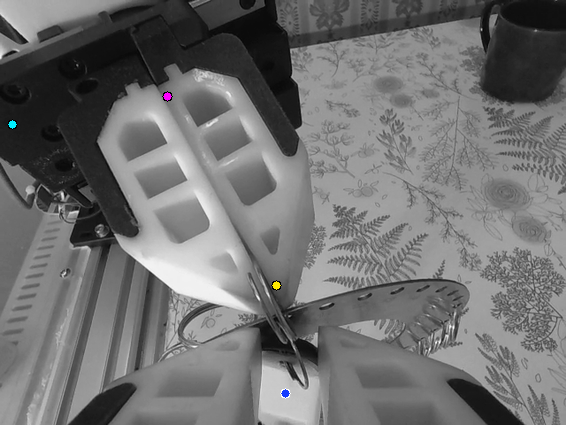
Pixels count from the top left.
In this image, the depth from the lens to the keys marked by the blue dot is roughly 104 millimetres.
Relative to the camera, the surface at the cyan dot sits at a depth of 95 millimetres.
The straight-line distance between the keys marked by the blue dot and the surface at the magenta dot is 91 millimetres.
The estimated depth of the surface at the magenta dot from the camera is 89 millimetres.
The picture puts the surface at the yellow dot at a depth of 83 millimetres.
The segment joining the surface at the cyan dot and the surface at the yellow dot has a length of 86 millimetres.
